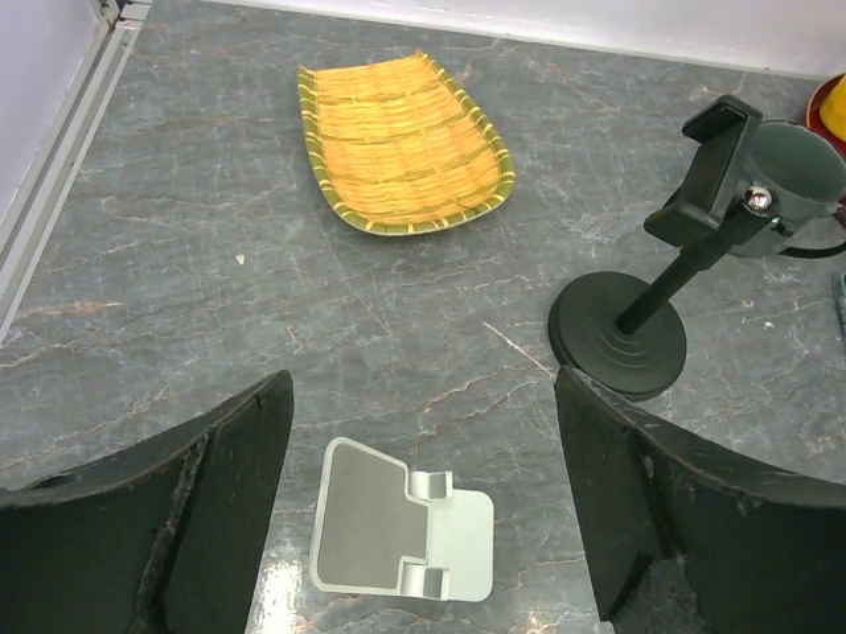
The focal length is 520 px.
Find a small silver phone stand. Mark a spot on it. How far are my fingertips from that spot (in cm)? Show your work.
Where the fingertips would meet: pixel (424, 383), depth ≈ 14.9 cm
Small silver phone stand: pixel (403, 535), depth ≈ 27.0 cm
Forward = object depth − fingertip depth = 27.0 − 14.9 = 12.1 cm
Right of the fingertips ≈ -1.2 cm
Down from the fingertips ≈ 9.5 cm
Total distance = √(forward² + right² + down²) = √(12.1² + (-1.2)² + 9.5²) = 15.4 cm
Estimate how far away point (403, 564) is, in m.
0.268
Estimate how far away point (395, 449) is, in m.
0.360
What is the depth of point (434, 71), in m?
0.500
